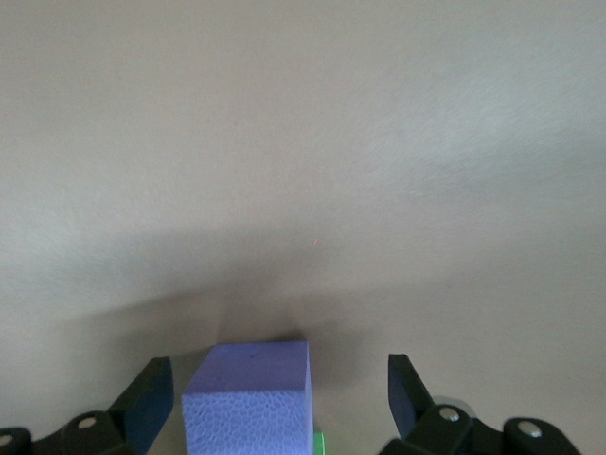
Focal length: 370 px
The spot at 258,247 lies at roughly 22 centimetres from the camera.
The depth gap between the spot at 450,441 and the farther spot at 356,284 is 13 centimetres.
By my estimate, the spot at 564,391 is 22 centimetres from the camera.
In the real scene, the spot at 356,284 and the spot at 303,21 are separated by 16 centimetres, point to point.
